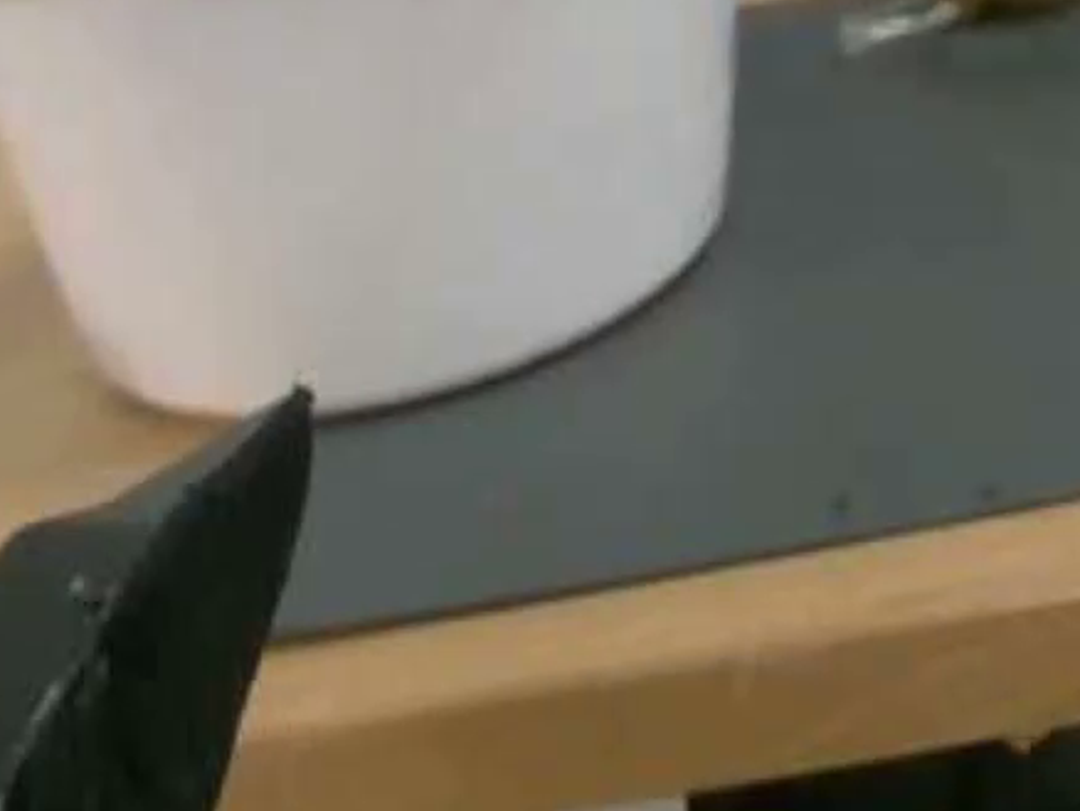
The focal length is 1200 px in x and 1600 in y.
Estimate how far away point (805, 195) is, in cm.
36.2
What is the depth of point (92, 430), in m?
0.311
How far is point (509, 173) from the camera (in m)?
0.268
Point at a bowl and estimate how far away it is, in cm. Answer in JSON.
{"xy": [356, 94], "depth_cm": 24.8}
